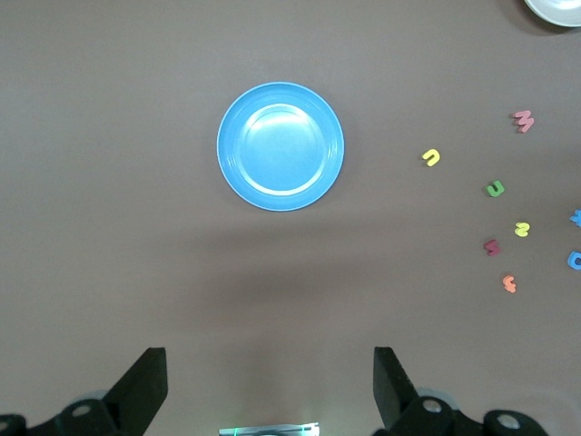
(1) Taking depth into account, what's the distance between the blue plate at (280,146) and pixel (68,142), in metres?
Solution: 0.339 metres
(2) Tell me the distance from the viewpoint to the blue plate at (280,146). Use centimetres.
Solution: 56.6 centimetres
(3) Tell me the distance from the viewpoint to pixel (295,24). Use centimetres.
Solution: 53.3 centimetres
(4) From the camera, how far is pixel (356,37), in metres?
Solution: 0.540 metres
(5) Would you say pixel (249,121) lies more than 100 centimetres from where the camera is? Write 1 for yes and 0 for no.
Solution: 0
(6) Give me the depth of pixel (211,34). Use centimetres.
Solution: 53.2 centimetres
